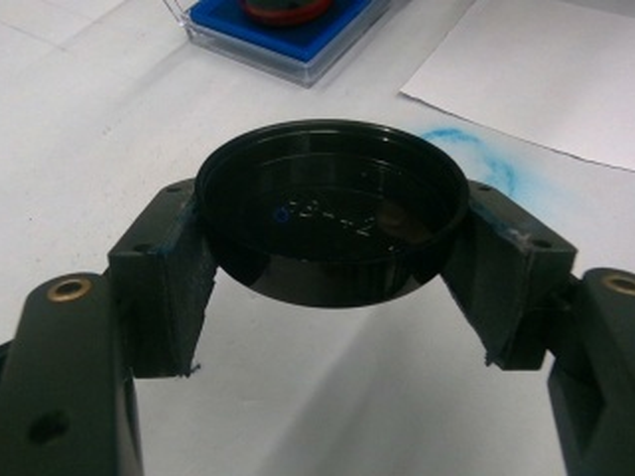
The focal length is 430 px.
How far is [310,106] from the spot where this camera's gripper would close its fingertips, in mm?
118

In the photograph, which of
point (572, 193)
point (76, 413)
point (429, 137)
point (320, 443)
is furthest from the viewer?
point (429, 137)

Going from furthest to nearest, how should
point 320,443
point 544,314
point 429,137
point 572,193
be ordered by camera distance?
point 429,137
point 572,193
point 320,443
point 544,314

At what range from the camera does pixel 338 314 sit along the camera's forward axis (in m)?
0.152

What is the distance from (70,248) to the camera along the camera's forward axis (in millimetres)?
176

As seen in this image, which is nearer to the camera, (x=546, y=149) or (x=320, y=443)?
(x=320, y=443)

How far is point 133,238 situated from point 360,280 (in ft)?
0.123

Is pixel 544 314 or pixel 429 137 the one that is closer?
pixel 544 314

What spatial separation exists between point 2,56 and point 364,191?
278 millimetres

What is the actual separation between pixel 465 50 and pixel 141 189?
17.4cm

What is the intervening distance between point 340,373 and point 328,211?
6.9 cm

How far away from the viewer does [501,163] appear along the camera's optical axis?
18.2 cm

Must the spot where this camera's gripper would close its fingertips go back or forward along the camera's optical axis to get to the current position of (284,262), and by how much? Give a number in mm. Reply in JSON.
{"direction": "back", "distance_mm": 39}

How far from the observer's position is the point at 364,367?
142 millimetres

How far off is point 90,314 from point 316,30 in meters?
0.199

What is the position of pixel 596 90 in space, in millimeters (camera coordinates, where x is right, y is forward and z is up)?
(127, 199, 68)

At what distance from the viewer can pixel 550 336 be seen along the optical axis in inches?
2.66

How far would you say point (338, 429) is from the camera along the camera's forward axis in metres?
0.133

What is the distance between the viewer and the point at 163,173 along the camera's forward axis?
0.195 meters

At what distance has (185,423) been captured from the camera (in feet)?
0.447

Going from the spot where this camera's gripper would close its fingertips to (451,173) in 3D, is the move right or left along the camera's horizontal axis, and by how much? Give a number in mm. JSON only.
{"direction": "right", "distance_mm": 26}

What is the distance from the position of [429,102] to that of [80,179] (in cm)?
16.7

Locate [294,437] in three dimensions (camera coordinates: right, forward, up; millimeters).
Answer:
(-7, 132, -61)

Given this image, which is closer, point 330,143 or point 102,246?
point 330,143

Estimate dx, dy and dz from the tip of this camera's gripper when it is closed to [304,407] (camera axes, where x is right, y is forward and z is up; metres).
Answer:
(-0.005, 0.029, -0.058)

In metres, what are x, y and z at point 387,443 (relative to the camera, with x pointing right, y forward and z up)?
(0.021, 0.129, -0.062)

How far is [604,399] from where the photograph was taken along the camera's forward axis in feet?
0.183
